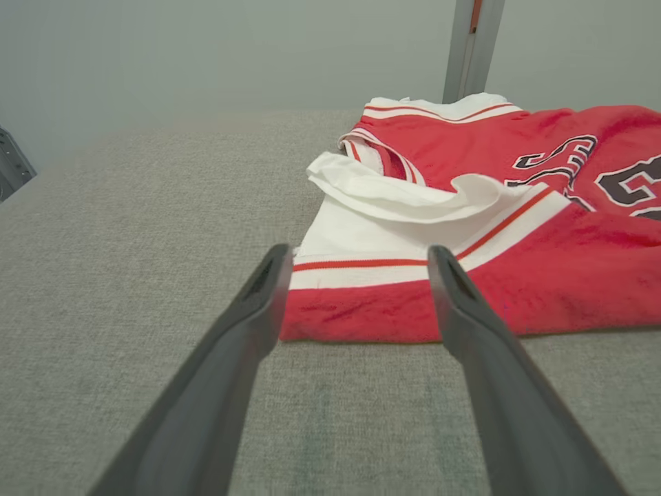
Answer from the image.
The range from the camera to the point at x=284, y=180 is 10 inches.
The depth at the point at x=191, y=229 is 9 inches.
The estimated depth of the point at x=503, y=244 from the camera is 7 inches.
Out of the point at x=299, y=260 and the point at x=231, y=387, closest to the camera is the point at x=231, y=387.
Along the camera's viewing axis, the point at x=26, y=365 is 7 inches out.
The distance from the camera to the point at x=453, y=450 is 5 inches.
The 3D distance between the point at x=284, y=180 and the point at x=503, y=244 comes to 7 inches.
